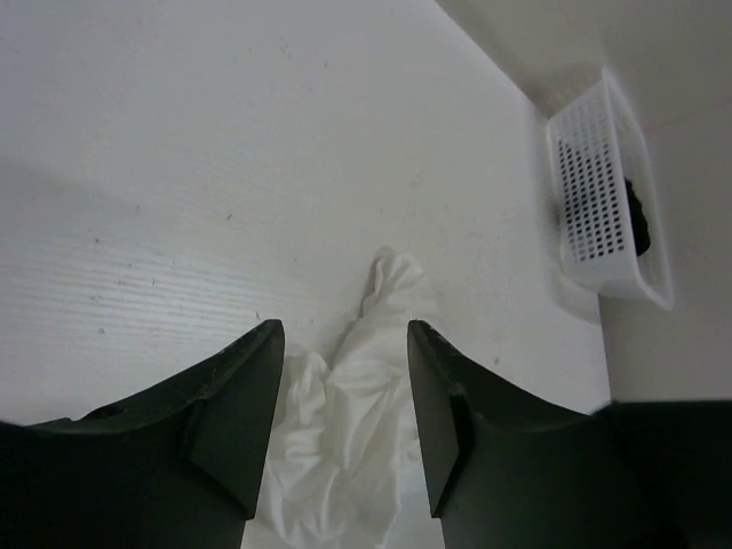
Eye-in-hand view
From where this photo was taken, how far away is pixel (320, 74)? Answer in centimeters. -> 36.6 cm.
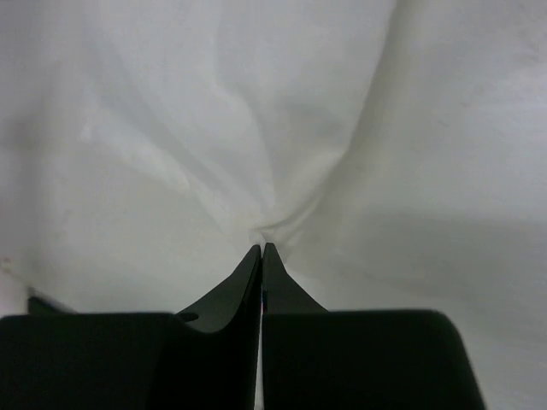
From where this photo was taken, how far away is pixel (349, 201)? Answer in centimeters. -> 18.8 cm.
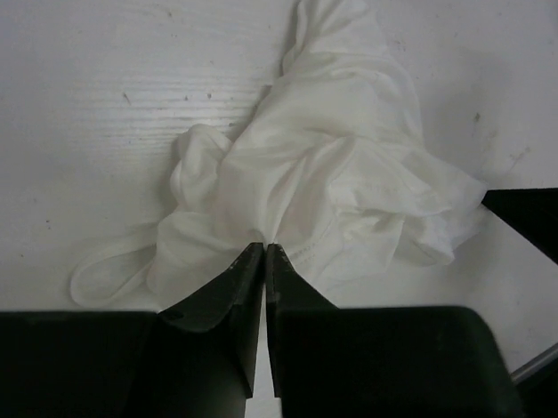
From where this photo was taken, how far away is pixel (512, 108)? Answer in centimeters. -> 35.4 cm.
